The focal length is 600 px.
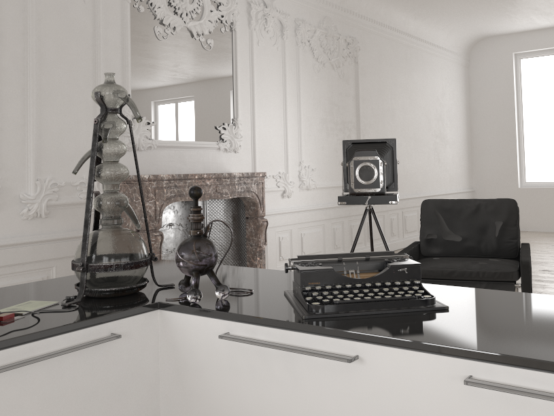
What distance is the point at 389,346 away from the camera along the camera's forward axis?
126 cm

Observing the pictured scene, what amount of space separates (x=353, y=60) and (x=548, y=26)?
16.0ft

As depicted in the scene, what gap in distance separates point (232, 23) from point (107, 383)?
17.2 feet

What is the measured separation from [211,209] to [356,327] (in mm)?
4812

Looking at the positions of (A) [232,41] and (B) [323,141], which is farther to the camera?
(B) [323,141]

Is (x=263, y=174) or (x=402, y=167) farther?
(x=402, y=167)

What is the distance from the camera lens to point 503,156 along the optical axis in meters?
11.6

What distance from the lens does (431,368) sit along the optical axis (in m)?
1.20

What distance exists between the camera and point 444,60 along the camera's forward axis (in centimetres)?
1083

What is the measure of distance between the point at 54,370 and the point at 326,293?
656 millimetres

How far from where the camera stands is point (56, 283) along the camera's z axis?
2036 mm

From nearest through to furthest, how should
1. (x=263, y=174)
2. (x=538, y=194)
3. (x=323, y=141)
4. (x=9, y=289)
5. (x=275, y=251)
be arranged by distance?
(x=9, y=289) < (x=263, y=174) < (x=275, y=251) < (x=323, y=141) < (x=538, y=194)

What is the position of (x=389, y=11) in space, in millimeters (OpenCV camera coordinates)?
(1709, -2983, 8865)

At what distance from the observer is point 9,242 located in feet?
14.4

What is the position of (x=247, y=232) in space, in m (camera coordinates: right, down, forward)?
(-0.29, 0.23, 5.99)

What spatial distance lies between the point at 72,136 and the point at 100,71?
1.97 ft

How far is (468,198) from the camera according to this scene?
11706 millimetres

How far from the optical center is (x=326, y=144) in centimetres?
770

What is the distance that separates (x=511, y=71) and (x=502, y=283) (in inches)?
327

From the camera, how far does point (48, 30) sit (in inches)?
180

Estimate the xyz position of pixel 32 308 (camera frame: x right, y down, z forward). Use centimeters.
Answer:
(-63, 26, 163)

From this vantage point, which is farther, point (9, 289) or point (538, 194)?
point (538, 194)

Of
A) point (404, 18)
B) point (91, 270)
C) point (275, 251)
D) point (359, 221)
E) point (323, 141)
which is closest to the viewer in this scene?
point (91, 270)
